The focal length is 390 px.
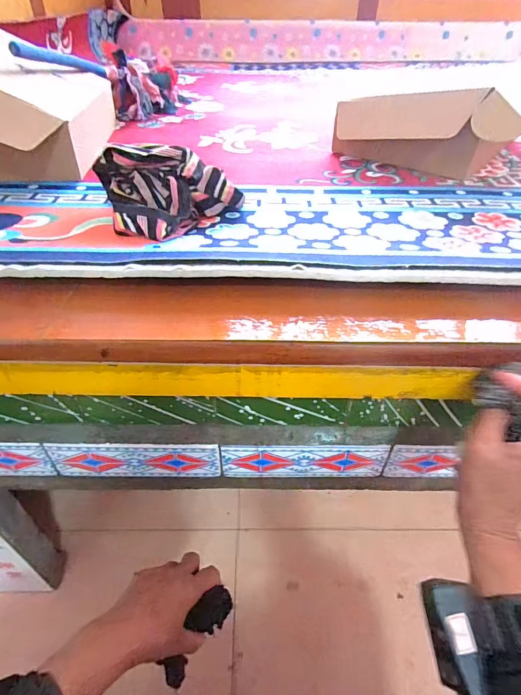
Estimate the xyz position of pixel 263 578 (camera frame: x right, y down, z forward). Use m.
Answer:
(0.006, 0.462, 0.775)

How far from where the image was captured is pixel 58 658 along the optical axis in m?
0.318

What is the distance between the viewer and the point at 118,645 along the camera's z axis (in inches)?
13.42

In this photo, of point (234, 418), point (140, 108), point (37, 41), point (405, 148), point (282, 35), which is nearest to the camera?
point (234, 418)

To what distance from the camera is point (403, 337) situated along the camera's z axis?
340 mm

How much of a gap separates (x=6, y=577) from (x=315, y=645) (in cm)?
57.4

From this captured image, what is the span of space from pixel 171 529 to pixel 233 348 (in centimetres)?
68.2

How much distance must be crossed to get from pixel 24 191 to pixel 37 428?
375 mm

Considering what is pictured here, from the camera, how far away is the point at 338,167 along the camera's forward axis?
2.295ft

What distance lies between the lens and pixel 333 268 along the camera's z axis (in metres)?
0.375

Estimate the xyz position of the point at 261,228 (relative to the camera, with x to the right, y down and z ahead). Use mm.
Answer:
(2, -152, 495)

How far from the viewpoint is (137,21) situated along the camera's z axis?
5.354 ft

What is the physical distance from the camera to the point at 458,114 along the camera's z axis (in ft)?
1.914

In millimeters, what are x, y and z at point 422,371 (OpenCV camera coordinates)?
(152, 22, 364)

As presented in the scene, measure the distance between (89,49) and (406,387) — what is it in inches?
67.01

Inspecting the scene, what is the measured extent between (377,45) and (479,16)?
444 millimetres

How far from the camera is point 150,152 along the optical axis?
1.621 feet

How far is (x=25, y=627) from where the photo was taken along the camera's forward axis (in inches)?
27.89

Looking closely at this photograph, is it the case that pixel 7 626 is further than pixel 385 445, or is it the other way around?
pixel 7 626

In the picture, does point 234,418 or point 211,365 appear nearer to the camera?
point 211,365

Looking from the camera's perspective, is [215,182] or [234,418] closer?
[234,418]

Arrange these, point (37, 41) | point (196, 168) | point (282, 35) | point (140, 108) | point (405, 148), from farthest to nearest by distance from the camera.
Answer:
point (282, 35), point (37, 41), point (140, 108), point (405, 148), point (196, 168)

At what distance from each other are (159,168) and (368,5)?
186.4 cm
